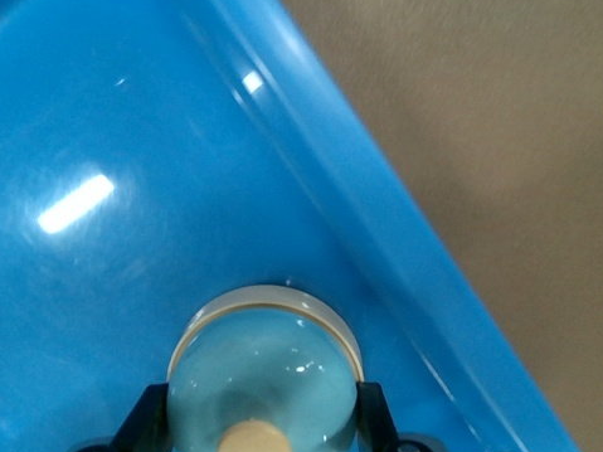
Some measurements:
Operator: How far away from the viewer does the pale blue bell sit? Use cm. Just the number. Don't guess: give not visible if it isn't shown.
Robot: 13.1
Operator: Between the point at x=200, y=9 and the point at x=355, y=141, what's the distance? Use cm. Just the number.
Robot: 5.7
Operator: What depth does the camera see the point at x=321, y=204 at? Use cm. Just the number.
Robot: 15.3
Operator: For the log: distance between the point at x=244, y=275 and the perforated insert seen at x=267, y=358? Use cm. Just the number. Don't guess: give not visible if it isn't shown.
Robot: not visible
